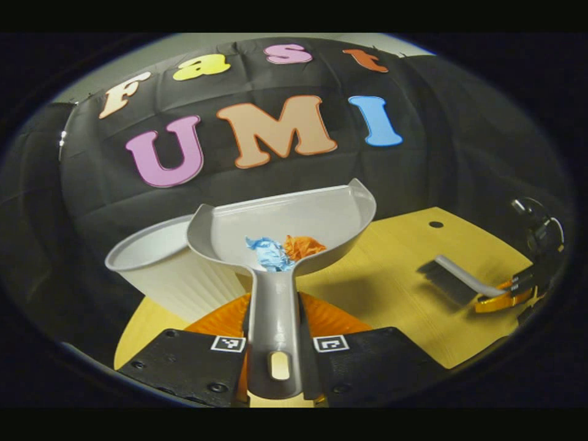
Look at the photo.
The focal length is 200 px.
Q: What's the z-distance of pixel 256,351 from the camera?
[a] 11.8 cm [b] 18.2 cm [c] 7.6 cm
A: [c] 7.6 cm
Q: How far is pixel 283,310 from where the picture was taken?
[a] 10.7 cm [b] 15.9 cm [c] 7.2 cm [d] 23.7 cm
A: [a] 10.7 cm
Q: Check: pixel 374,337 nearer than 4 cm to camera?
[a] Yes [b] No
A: [b] No
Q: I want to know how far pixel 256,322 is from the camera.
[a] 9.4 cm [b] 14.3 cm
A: [a] 9.4 cm
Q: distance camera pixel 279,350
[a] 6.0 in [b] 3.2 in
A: [b] 3.2 in
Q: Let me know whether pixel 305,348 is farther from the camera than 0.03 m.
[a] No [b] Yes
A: [b] Yes
